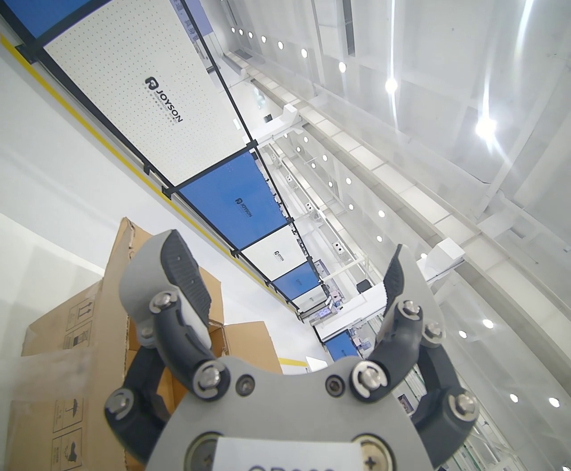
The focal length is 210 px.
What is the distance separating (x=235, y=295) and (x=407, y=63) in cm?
588.4

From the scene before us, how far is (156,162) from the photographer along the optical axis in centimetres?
209.2

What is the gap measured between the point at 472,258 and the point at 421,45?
15.109 feet

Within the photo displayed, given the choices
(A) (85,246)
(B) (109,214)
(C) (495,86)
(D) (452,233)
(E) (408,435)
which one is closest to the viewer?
(E) (408,435)

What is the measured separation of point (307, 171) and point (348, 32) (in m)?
4.435

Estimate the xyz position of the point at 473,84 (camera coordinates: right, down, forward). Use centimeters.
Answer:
(339.9, -282.1, 366.5)

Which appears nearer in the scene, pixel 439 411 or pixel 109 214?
pixel 439 411

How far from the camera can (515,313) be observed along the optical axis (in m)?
4.164

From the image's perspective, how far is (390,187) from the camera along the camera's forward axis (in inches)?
237.26

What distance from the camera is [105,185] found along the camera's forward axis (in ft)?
4.975

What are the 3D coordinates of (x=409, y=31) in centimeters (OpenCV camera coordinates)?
(241.7, -419.2, 403.8)

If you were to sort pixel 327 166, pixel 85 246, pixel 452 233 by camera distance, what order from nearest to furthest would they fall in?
pixel 85 246
pixel 452 233
pixel 327 166

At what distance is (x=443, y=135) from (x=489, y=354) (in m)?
5.916

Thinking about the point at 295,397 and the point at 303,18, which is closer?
the point at 295,397

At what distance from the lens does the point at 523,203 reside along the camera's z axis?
3.923m

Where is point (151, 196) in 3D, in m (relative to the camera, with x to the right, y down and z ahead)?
(-1.359, -0.381, 2.017)

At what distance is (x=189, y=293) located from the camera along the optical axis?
3.64 inches

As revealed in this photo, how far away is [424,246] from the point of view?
5897 millimetres

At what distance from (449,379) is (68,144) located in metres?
2.132

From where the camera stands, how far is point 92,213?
1.292m

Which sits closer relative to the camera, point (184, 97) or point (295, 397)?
point (295, 397)

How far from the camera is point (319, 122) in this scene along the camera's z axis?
7.569 meters

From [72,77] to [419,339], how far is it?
254.4 cm
